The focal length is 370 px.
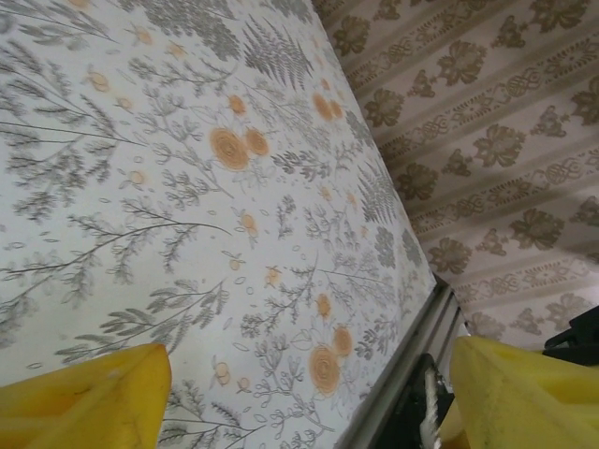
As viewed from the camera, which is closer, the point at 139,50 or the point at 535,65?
the point at 139,50

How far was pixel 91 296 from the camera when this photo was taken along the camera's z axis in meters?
0.185

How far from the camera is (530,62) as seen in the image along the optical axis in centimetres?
51.4

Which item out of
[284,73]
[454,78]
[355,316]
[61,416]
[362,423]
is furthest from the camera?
[454,78]

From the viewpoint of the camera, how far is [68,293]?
0.178 metres

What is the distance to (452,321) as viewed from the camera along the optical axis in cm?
57.6

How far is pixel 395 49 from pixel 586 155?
1.072 ft

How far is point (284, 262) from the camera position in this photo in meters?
0.313

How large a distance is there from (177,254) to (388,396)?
0.260m

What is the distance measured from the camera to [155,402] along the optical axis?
0.278 feet

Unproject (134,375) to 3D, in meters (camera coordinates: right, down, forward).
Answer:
(-0.035, 0.031, 0.075)

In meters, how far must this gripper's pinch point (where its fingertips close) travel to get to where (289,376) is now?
0.195

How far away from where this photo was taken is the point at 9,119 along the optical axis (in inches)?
7.25

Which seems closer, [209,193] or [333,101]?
[209,193]

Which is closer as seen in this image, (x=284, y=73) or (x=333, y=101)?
(x=284, y=73)

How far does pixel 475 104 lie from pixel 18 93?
570 mm

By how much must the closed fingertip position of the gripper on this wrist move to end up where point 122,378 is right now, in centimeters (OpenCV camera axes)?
(-3.8, -0.4, -2.1)

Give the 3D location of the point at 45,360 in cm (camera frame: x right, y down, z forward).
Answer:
(-11.5, 6.1, 16.1)

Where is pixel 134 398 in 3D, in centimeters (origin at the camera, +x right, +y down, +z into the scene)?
(-3.5, 3.6, 7.5)

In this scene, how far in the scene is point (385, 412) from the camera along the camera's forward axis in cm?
34.6

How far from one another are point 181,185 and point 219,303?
0.086 meters

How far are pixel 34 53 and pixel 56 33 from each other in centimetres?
2.5

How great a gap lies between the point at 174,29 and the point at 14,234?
222 mm

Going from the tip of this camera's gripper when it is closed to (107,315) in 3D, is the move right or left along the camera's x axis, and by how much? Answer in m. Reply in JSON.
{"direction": "left", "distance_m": 0.104}

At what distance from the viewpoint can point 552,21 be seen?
1.615 ft

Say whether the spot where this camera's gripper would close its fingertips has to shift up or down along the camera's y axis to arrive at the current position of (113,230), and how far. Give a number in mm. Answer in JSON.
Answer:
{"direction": "up", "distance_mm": 31}

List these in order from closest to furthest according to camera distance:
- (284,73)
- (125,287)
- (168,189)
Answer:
(125,287)
(168,189)
(284,73)
